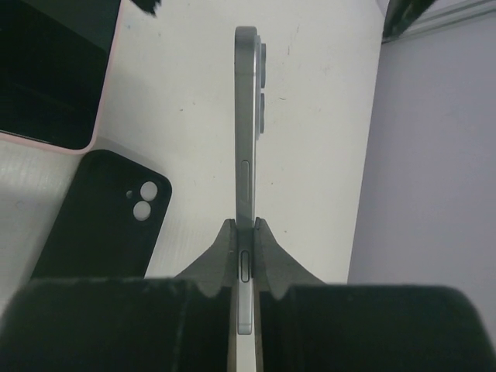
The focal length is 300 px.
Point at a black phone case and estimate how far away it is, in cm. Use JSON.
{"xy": [97, 239], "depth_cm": 22.3}
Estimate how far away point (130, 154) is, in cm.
24.5
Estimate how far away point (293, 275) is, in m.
0.080
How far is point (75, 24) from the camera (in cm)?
20.3
